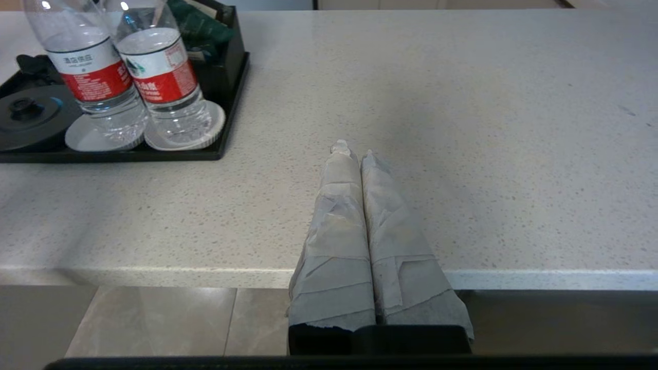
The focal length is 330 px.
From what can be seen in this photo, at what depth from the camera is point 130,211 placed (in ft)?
1.012

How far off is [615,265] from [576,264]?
0.034m

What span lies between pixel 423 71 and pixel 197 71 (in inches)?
12.21

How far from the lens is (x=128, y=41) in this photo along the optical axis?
305mm

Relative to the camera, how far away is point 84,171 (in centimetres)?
34.0

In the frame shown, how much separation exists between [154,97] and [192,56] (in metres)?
0.109

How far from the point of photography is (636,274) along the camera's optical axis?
0.903 feet

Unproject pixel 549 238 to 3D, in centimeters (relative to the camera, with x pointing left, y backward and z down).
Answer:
(-19.8, -29.5, 4.5)

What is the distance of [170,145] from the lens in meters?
0.363

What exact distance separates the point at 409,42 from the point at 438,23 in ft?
0.323

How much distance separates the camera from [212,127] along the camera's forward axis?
38.0cm

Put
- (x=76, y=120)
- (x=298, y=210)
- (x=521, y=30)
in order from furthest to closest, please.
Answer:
(x=521, y=30) → (x=76, y=120) → (x=298, y=210)

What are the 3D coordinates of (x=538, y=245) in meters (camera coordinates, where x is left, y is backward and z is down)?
(-0.186, -0.291, 0.050)

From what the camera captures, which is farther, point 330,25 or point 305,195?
point 330,25

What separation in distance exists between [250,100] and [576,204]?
38.0 centimetres

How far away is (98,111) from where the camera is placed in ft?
1.194

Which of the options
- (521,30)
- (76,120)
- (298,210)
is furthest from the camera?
(521,30)

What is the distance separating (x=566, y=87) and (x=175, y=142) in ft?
1.666

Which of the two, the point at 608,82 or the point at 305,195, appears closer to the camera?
the point at 305,195

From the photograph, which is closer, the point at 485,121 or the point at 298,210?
the point at 298,210

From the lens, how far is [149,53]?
1.020ft

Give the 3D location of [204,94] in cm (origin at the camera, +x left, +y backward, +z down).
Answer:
(16.6, -44.4, -12.5)

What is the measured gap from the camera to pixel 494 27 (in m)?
0.569
